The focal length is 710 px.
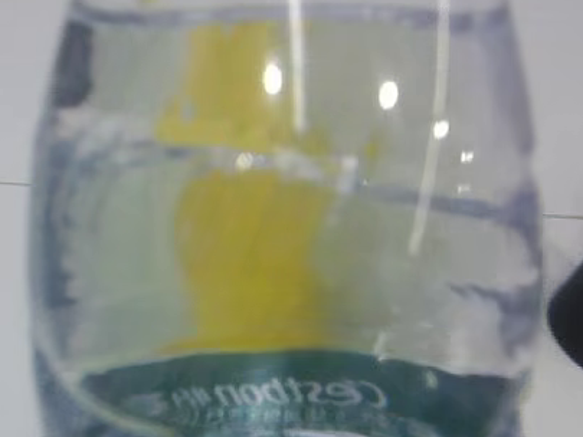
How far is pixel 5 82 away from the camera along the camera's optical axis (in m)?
0.511

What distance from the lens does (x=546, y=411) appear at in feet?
1.422

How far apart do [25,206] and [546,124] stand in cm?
47.6

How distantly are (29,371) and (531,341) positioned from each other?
31.3cm

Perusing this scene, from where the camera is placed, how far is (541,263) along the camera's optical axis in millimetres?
531

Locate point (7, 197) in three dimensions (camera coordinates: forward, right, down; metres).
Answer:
(0.437, -0.176, -0.013)

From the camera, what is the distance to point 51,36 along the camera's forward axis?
0.565 metres

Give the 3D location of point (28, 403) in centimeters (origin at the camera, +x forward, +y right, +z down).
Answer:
(34.8, -13.1, 9.2)

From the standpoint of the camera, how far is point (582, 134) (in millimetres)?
681

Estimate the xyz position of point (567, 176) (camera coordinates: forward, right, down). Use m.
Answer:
(0.624, 0.238, -0.036)

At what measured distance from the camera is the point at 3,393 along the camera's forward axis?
34.8cm

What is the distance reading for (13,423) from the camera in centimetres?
33.9

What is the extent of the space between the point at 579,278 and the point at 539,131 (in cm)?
23.2

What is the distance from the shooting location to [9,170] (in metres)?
0.453

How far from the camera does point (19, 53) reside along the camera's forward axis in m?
0.539
